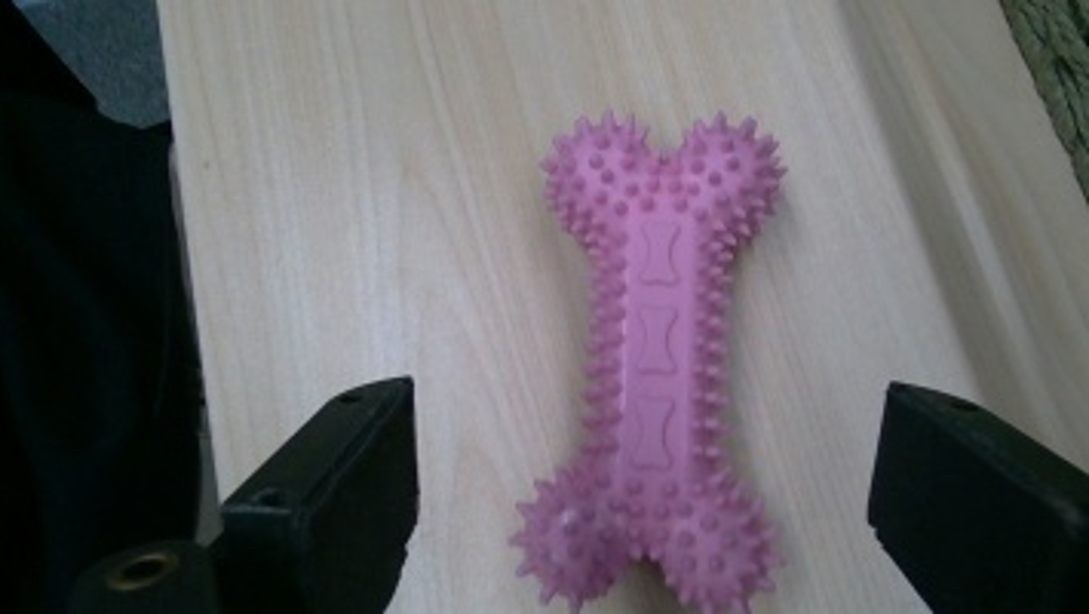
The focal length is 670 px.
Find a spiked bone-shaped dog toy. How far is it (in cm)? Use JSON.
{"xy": [645, 498], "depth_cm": 14.1}
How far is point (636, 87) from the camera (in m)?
0.193
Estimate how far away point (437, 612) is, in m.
0.167
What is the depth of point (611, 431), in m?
0.146
